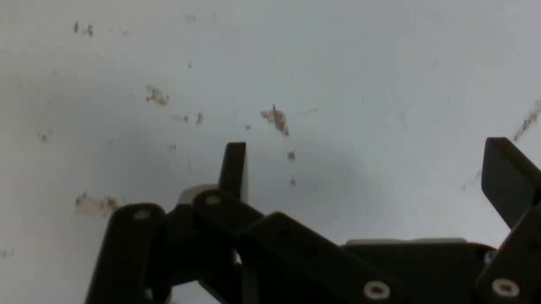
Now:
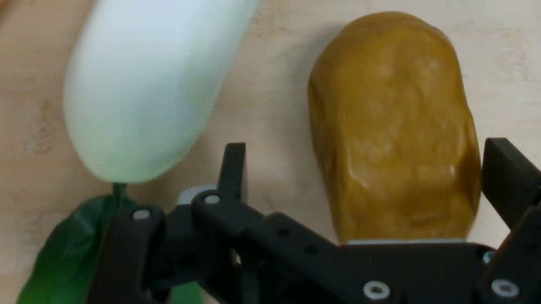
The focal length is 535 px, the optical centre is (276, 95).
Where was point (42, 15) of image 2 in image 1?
out of view
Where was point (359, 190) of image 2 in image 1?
out of view
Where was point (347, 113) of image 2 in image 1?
out of view
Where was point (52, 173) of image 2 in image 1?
out of view
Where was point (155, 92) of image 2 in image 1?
out of view
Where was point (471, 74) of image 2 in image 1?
out of view
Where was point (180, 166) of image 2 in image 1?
out of view
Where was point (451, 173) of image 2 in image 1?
out of view
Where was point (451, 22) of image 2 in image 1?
out of view
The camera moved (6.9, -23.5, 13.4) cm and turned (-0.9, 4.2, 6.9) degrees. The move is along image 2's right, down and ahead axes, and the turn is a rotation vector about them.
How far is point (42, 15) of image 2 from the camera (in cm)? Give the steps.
Same point in image 1: out of view, so can't triangulate
Depth ≈ 23.5 cm
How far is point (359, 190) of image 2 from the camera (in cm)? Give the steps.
Same point in image 1: out of view, so can't triangulate
Depth ≈ 17.2 cm
